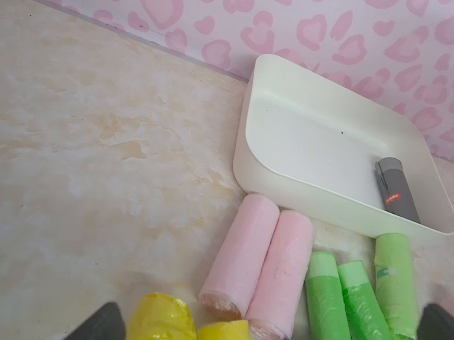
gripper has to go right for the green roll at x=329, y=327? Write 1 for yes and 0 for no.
1
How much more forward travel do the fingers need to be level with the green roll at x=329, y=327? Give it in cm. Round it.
14 centimeters
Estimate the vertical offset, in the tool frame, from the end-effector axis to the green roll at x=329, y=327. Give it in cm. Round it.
Down 21 centimeters
